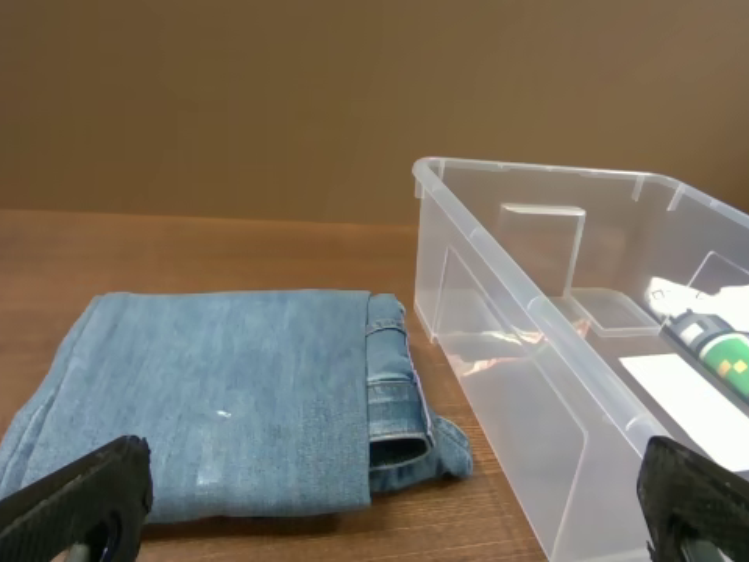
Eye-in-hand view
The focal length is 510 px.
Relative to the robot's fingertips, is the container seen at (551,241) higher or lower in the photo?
higher
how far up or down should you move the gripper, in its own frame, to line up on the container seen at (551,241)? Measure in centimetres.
10.9 cm down
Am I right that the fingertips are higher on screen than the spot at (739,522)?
yes
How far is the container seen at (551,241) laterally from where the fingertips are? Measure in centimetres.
14.8 cm right
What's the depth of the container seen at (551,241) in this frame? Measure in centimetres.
49.3 cm
